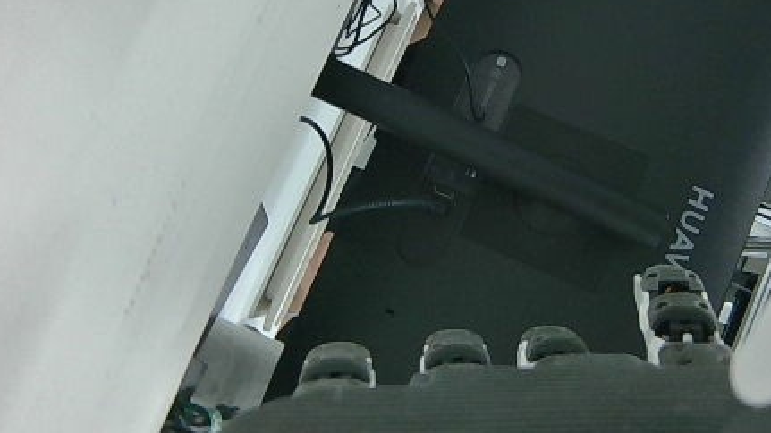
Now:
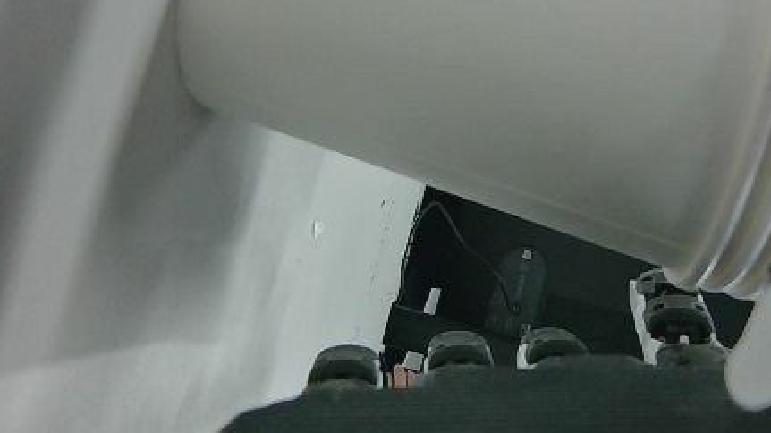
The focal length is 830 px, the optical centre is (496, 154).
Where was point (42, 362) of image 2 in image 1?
out of view
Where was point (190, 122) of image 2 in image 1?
out of view
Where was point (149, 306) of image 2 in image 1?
out of view
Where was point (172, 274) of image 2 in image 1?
out of view
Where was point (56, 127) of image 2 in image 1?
out of view
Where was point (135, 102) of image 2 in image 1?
out of view
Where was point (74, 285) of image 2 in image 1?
out of view
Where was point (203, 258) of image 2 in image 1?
out of view
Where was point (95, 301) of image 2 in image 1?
out of view
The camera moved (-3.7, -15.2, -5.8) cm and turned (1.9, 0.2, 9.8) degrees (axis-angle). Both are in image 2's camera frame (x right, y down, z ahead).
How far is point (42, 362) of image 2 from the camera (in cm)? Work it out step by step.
Match in image 1: out of view, so can't triangulate
Depth by eye ~ 14.0 cm
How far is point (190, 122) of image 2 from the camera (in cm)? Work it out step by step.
Match in image 1: out of view, so can't triangulate
Depth by eye ~ 17.6 cm
